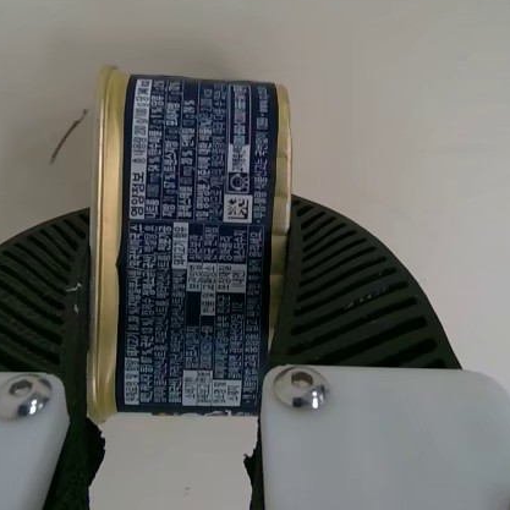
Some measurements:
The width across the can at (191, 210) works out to 4.6 centimeters.
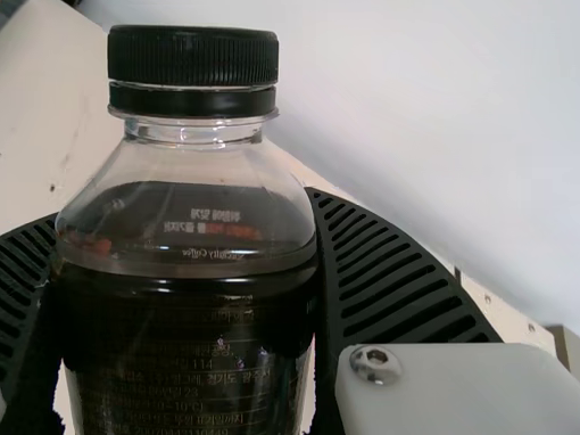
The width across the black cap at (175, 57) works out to 1.7 centimeters.
